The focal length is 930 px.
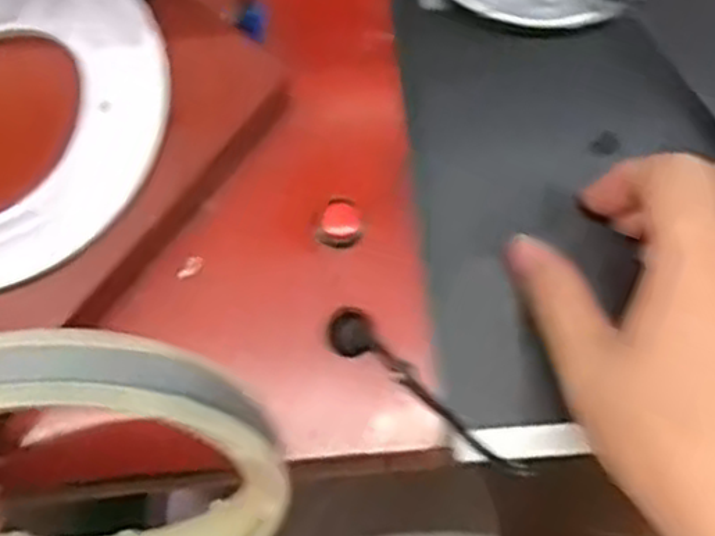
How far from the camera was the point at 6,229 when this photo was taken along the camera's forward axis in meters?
0.301

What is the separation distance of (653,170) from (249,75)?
0.152m

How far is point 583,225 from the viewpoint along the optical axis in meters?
0.394

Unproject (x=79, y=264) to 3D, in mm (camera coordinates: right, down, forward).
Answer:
(-90, -1, 300)

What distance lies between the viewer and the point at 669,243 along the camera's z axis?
0.322 m

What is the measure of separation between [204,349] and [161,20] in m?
0.119

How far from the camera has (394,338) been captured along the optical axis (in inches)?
13.00

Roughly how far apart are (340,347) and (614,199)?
0.416 ft

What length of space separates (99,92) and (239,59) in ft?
0.163

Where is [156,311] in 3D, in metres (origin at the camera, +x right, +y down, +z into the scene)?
(-0.071, 0.015, 0.332)

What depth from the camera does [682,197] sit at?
0.329 metres

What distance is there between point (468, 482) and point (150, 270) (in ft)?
1.048

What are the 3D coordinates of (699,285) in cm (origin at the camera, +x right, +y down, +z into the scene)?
(11.4, 0.5, 31.8)

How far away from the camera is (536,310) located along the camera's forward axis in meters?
0.363

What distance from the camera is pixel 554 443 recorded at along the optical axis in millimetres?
365

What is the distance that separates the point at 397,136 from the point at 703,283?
11.8cm

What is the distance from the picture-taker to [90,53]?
0.314m

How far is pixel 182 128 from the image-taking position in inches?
12.19
